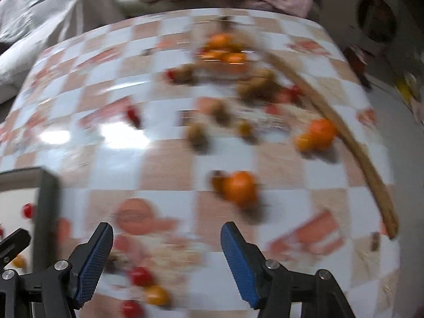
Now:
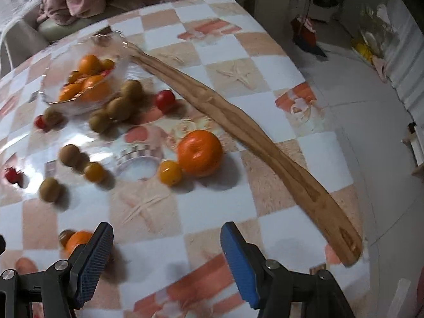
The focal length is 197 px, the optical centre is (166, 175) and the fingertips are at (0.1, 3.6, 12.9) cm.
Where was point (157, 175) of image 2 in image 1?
[289, 142]
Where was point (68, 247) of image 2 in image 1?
[225, 184]
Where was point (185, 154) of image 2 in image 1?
[318, 133]
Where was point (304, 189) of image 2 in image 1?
[373, 176]
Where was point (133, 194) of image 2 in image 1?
[272, 153]
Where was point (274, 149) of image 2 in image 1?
[358, 146]
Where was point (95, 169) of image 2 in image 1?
[245, 126]
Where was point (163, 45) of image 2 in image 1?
[276, 48]
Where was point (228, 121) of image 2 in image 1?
[335, 120]
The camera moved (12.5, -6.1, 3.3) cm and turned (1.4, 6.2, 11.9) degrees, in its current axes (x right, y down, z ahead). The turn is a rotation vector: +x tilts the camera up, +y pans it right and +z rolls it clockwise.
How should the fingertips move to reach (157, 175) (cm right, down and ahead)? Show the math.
Match in image 1: (289, 142)
Lens distortion: too large to triangulate
Depth ≈ 18.4 cm
Right of the camera = (x - centre x) × depth / focal length = (157 - 166) × 18.4 / 197 = -0.8 cm
Down from the camera = (y - centre y) × depth / focal length = (175 - 175) × 18.4 / 197 = 0.0 cm
From the fingertips = (right, down, depth) - fingertips = (-0.8, 0.0, 18.4) - (0.1, 3.6, 12.9) = (-0.9, -3.6, 5.5) cm
Is that point where the fingertips would close? no
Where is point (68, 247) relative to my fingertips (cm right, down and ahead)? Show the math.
Match in image 1: (225, 184)
Lens distortion: too large to triangulate
Depth ≈ 14.4 cm
Right of the camera ≈ -8.3 cm
Down from the camera ≈ 6.1 cm
From the fingertips = (right, down, depth) - fingertips = (-8.3, 6.1, 14.4) - (0.1, 3.6, 12.9) = (-8.4, 2.5, 1.5) cm
Is that point where the fingertips would close? no
